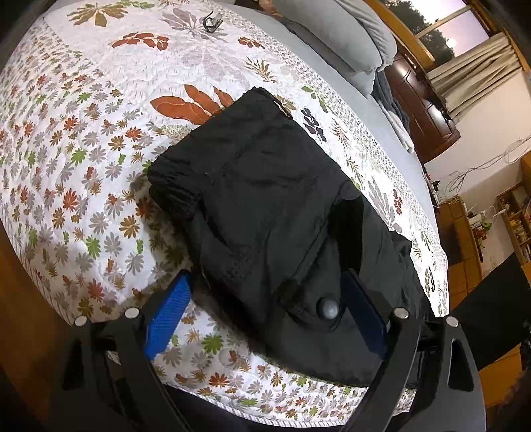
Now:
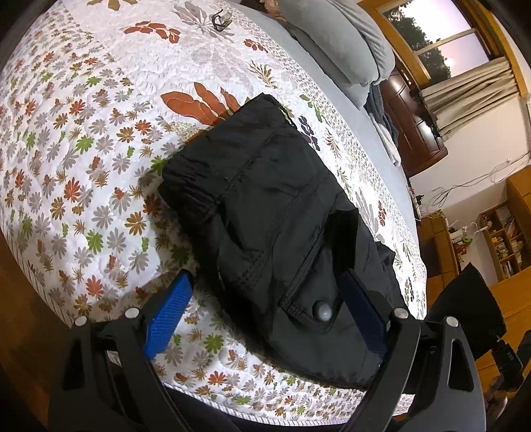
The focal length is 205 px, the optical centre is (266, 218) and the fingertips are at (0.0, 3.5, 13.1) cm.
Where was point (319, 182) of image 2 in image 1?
[319, 172]
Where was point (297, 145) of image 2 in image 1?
[294, 135]
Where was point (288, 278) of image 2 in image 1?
[288, 274]
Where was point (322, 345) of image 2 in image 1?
[328, 344]
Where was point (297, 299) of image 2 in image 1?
[299, 296]
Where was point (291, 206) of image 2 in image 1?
[287, 199]
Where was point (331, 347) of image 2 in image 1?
[339, 346]
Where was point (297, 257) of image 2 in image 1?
[297, 251]
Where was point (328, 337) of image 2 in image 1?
[335, 336]
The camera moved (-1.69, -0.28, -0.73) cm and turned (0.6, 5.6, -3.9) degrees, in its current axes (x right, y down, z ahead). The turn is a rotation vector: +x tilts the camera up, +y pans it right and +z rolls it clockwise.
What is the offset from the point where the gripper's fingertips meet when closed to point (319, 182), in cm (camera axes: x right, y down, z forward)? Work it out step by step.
In image 1: (319, 172)
Lens distortion: small
Without the rotation = (319, 172) rotated by (-0.6, -5.6, 3.9) degrees = (301, 178)
Disparity in x = 301 − 319 = -18 px
Pixels from centre = 301 − 266 = 35 px
Depth = (focal length × move right − pixels from centre × move ahead) ÷ disparity = (205 × (-1.69) − 35 × (-0.73)) ÷ (-18) = (-346.45 − (-25.55)) ÷ (-18) = -320.9 ÷ (-18) = 17.8 cm
Right of the camera = (x − centre x) × depth ÷ focal length = (319 − 266) × 17.8 ÷ 205 = 4.6 cm
Down from the camera = (y − centre y) × depth ÷ focal length = (182 − 218) × 17.8 ÷ 205 = -3.1 cm
Offset = (right, down, depth) − fingertips = (4.6, -3.1, 17.8) − (0.0, 3.5, 13.1) = (4.6, -6.6, 4.7) cm
Between the fingers? no
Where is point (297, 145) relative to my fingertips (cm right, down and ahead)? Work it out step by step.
In image 1: (294, 135)
Lens distortion: small
Without the rotation = (294, 135) rotated by (-0.6, -5.6, 3.9) degrees = (279, 140)
Disparity in x = 279 − 297 = -18 px
Pixels from centre = 279 − 266 = 13 px
Depth = (focal length × move right − pixels from centre × move ahead) ÷ disparity = (205 × (-1.69) − 13 × (-0.73)) ÷ (-18) = (-346.45 − (-9.49)) ÷ (-18) = -336.96 ÷ (-18) = 18.7 cm
Right of the camera ≈ 3.0 cm
Down from the camera ≈ -7.1 cm
Offset = (right, down, depth) − fingertips = (3.0, -7.1, 18.7) − (0.0, 3.5, 13.1) = (3.0, -10.6, 5.6) cm
Between the fingers? no
